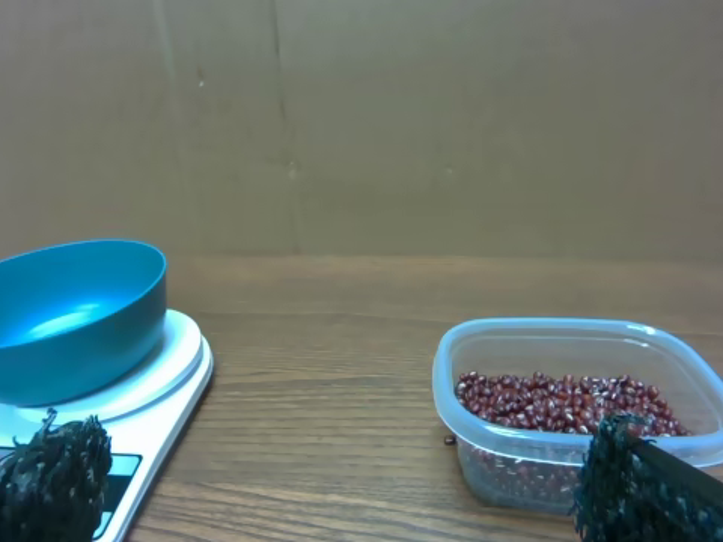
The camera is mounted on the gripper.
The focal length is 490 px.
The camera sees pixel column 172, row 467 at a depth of 329 mm.
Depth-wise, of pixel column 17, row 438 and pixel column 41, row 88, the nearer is pixel column 17, row 438.
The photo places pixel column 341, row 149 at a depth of 582 mm.
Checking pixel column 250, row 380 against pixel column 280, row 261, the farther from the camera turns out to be pixel column 280, row 261.
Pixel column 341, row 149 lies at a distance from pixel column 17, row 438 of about 420 mm.
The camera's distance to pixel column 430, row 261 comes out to 615 mm.
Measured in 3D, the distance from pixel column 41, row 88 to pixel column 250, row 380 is 481 mm.
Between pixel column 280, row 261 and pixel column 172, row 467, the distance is 340 mm.
